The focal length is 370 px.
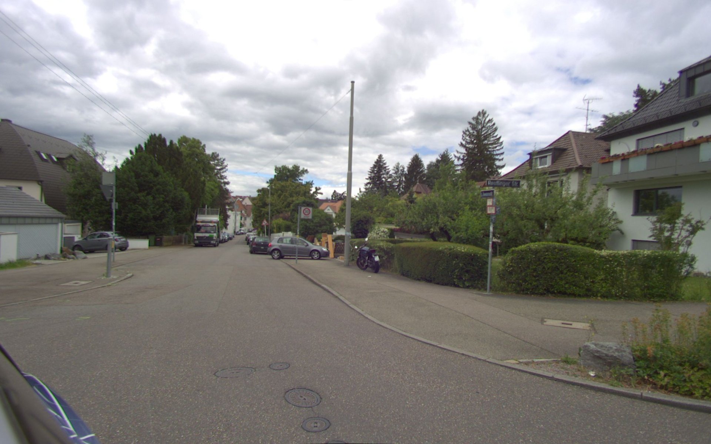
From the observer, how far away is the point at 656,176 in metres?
18.5

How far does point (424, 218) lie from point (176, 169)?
3513 cm

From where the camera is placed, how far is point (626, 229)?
20.9 meters

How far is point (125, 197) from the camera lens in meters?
31.7

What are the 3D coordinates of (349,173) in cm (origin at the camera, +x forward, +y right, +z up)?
(1822, -1, 227)

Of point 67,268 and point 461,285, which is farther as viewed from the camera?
point 67,268

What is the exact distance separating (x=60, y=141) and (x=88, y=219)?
50.2 feet

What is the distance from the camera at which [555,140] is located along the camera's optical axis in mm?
34633

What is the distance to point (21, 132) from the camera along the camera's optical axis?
33.7 meters

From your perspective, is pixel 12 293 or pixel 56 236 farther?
pixel 56 236

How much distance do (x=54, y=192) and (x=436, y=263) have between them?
120 feet

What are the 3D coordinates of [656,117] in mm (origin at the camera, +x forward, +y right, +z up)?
(18997, 15754, 5155)

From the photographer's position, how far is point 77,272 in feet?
40.4

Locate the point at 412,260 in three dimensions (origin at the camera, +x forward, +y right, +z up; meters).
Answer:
(12.65, 2.13, -1.31)

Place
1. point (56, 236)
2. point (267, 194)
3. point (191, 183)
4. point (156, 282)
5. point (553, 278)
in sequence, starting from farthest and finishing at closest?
1. point (267, 194)
2. point (191, 183)
3. point (56, 236)
4. point (156, 282)
5. point (553, 278)

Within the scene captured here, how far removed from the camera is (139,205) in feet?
108

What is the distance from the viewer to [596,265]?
28.8 ft

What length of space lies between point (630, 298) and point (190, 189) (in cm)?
4038

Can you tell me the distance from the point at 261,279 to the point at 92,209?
28086 mm

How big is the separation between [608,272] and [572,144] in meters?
27.5

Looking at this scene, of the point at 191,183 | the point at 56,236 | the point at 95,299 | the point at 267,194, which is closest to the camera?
the point at 95,299

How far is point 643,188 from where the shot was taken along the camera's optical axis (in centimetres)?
2018

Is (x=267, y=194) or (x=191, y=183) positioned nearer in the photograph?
(x=191, y=183)
